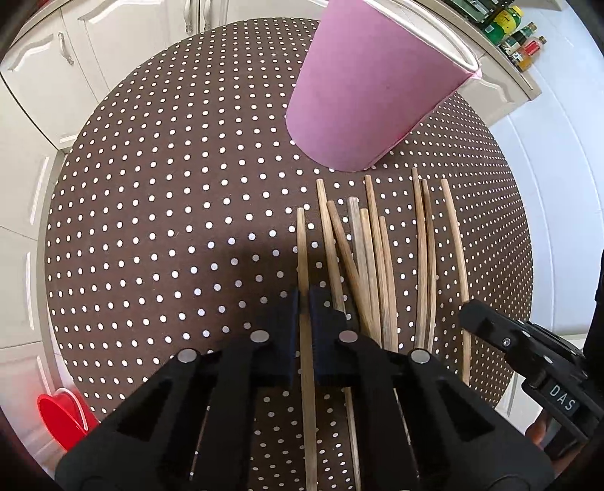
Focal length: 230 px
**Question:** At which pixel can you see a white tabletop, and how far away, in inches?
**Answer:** Not in view.

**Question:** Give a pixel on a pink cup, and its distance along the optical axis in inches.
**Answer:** (373, 91), 3 inches

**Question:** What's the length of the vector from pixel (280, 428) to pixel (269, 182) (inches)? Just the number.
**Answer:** 6

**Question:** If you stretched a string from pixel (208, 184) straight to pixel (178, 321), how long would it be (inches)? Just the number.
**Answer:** 3

